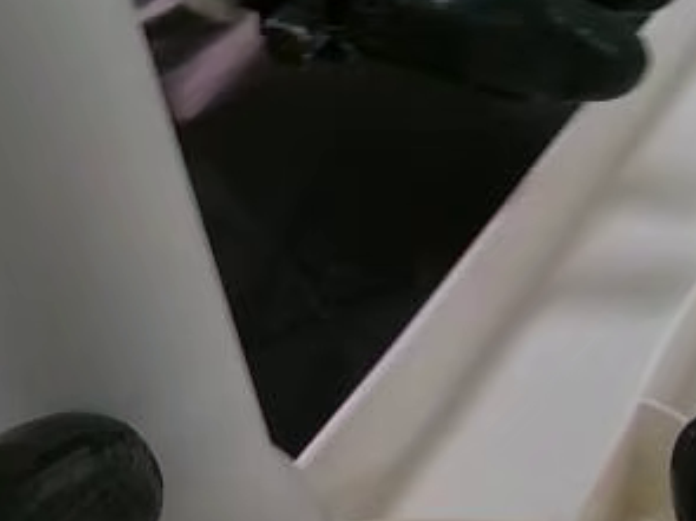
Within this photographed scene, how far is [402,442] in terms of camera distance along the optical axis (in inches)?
7.67

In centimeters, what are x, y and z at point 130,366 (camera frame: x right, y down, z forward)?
(-2.5, 1.2, 10.7)

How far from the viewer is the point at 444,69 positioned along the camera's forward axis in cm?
19.7

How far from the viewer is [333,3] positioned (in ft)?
0.664

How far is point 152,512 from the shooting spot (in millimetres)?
97

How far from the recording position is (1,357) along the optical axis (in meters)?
0.102

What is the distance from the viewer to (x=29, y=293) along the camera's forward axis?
0.100 metres

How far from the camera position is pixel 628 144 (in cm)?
27.1

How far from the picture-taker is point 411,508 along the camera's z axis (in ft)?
0.602

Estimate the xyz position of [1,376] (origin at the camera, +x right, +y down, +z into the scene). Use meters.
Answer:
(-0.038, 0.013, 0.103)

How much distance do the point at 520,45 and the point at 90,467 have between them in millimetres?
132

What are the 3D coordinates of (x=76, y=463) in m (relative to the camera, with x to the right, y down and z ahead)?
(-0.024, 0.018, 0.082)

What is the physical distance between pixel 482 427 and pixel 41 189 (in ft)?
0.423

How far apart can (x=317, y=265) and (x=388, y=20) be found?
3.23 inches

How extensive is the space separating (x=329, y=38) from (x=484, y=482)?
99 millimetres

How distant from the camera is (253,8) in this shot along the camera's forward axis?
8.68 inches
